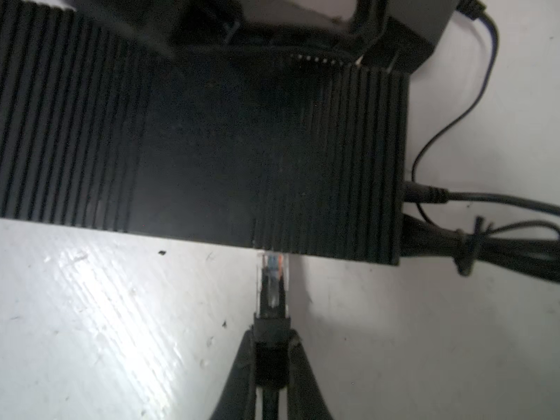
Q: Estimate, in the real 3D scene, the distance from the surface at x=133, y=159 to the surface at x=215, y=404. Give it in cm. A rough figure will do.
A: Somewhere around 9 centimeters.
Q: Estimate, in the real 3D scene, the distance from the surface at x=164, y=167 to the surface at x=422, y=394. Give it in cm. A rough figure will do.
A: Somewhere around 14 centimeters.
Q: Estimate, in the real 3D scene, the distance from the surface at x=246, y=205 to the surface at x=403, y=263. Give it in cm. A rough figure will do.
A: Somewhere around 8 centimeters.
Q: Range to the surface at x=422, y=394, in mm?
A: That's 107 millimeters.
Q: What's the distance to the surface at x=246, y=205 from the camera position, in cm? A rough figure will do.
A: I'd say 8 centimeters.
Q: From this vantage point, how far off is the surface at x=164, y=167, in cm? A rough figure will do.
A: Around 8 centimeters.
